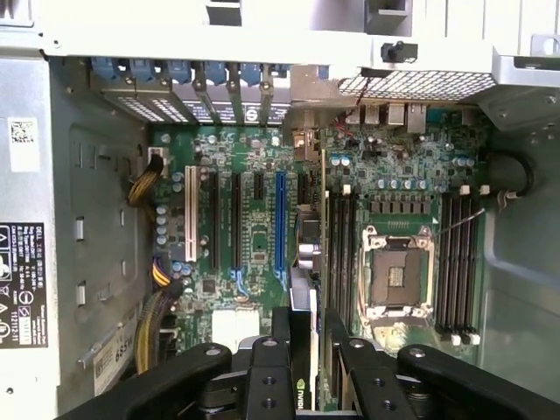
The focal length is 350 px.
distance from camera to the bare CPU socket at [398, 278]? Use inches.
Roughly 13.3in.
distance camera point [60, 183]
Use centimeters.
I'd say 17.7cm.
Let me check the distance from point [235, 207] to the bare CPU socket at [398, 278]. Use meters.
Close to 0.173m.
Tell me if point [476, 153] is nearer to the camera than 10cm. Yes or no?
no
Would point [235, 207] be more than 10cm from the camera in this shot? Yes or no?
yes
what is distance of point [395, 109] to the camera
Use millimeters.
Around 298mm.
